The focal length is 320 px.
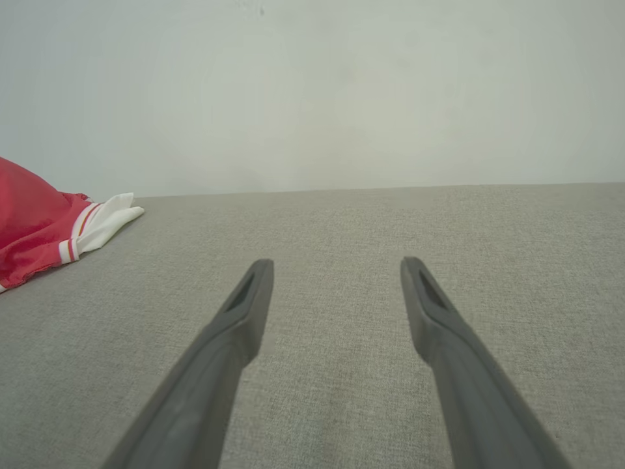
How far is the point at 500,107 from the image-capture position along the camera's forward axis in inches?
19.00

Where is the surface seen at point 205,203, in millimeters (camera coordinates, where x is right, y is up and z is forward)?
(-157, 45, 498)

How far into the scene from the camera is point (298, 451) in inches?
6.25

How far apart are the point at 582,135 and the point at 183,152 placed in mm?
745

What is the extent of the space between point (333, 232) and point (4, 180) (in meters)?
0.401

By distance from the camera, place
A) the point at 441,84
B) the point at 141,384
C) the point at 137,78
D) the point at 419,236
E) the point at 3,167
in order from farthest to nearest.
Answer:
the point at 137,78 > the point at 441,84 > the point at 3,167 > the point at 419,236 > the point at 141,384

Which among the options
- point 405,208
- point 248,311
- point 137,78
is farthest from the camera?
point 137,78

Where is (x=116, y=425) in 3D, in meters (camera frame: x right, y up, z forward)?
(-0.121, -0.118, 0.198)

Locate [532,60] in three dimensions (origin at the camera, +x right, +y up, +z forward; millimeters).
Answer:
(320, 255, 441)

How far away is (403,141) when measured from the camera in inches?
22.01

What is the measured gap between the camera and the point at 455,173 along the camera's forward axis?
1.810ft

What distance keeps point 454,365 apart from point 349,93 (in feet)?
1.830

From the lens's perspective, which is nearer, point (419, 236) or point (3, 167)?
point (419, 236)

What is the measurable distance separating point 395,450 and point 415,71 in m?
0.526

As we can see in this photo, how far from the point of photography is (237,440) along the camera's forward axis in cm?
17.1

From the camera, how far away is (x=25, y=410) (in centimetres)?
22.4

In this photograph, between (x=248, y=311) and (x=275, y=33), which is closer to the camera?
(x=248, y=311)

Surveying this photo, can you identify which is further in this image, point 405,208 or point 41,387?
point 405,208

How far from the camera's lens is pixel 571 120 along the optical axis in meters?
0.453

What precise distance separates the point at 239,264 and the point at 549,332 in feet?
0.842

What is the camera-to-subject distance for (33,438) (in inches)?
8.06

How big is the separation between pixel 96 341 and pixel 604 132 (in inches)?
27.11

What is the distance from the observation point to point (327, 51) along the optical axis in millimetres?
538
